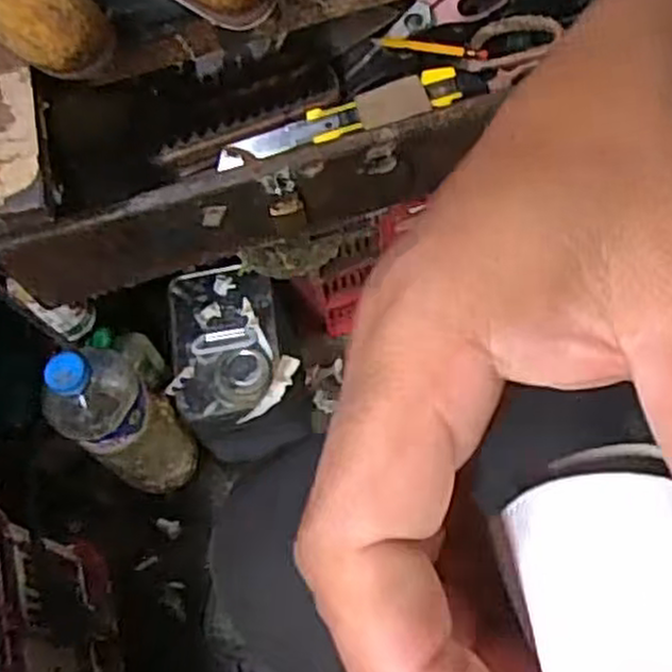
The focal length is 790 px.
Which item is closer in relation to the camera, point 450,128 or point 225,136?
point 450,128

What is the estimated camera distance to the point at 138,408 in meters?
0.69

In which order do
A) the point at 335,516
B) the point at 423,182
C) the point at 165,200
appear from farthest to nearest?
the point at 423,182 > the point at 165,200 > the point at 335,516

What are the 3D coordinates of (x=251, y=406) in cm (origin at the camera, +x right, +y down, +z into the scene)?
(-8.1, 6.6, 77.9)

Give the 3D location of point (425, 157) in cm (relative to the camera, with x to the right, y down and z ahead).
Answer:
(6.6, -13.1, 56.9)

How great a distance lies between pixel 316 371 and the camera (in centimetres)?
101.6

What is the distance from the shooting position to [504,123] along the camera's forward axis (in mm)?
162

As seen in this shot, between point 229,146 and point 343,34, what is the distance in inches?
5.55

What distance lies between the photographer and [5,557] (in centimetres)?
68.0

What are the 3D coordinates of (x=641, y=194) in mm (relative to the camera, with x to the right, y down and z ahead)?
(57, -26, 143)

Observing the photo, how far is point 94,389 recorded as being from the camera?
0.65m

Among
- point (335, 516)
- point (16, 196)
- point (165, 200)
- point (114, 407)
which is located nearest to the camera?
point (335, 516)

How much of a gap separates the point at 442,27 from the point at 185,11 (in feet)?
0.82

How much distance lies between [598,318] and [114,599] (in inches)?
34.93

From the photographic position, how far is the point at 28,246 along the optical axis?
1.758ft

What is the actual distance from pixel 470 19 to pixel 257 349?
1.223ft

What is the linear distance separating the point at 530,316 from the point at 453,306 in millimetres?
14

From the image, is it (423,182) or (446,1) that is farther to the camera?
(446,1)

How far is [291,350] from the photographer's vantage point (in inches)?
39.56

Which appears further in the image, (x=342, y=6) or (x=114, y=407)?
(x=114, y=407)

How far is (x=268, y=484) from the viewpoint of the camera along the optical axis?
3.235ft

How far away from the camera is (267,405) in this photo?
78.0 centimetres
